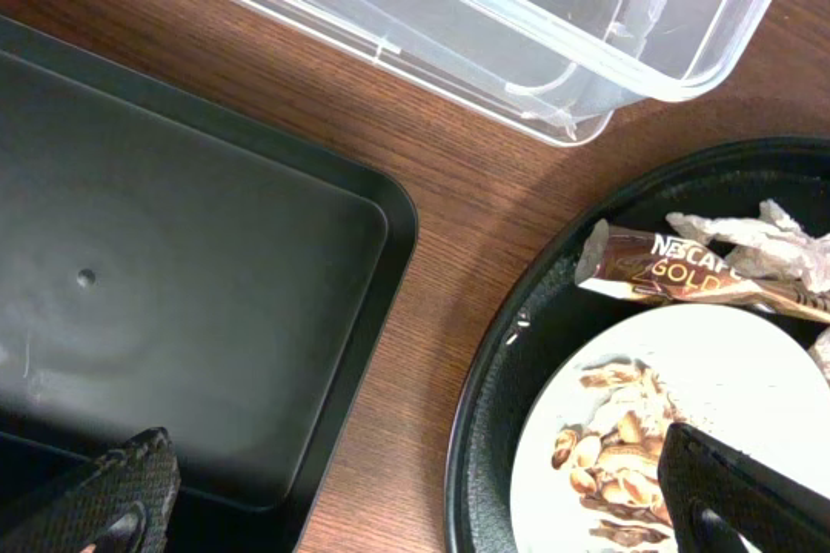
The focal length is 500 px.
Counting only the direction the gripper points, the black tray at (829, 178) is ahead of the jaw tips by 8.1 in.
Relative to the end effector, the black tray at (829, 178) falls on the right.
